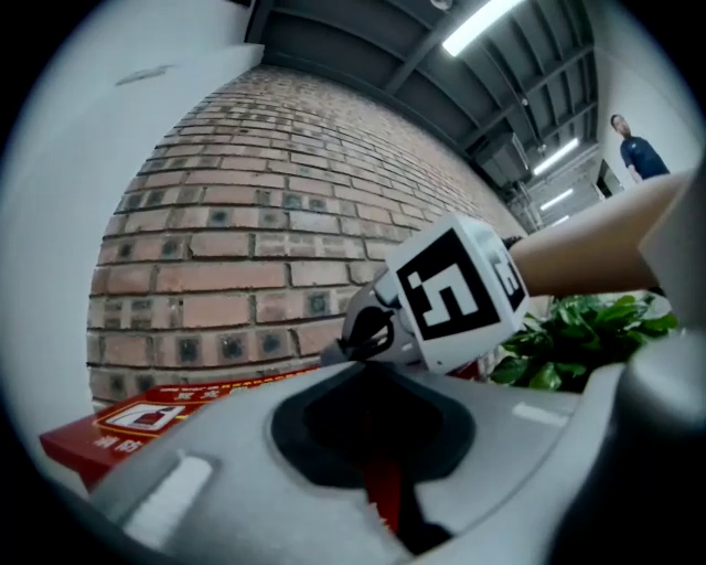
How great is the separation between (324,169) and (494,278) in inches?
19.95

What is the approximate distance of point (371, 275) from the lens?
0.373m

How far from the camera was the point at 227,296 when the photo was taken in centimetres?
22.8

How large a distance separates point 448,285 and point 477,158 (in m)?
3.038

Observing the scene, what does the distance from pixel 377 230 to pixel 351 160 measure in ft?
0.965

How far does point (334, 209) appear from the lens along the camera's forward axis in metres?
0.388

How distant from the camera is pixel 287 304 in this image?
27.1 centimetres

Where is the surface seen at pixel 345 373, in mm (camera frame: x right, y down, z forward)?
(-8, 55, 91)

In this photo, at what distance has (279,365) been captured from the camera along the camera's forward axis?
0.233 meters

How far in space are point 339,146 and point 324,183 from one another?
0.811 ft

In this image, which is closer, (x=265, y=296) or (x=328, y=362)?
(x=328, y=362)

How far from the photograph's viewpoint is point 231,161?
29.5cm

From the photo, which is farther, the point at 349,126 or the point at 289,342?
the point at 349,126

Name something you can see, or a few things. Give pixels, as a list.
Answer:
- person (637, 142)

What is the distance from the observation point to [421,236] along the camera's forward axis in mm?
91

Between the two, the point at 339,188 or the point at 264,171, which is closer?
the point at 264,171

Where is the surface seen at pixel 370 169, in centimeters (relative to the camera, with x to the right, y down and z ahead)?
(4.1, -39.7, 52.8)

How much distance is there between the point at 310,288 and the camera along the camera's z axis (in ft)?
0.981
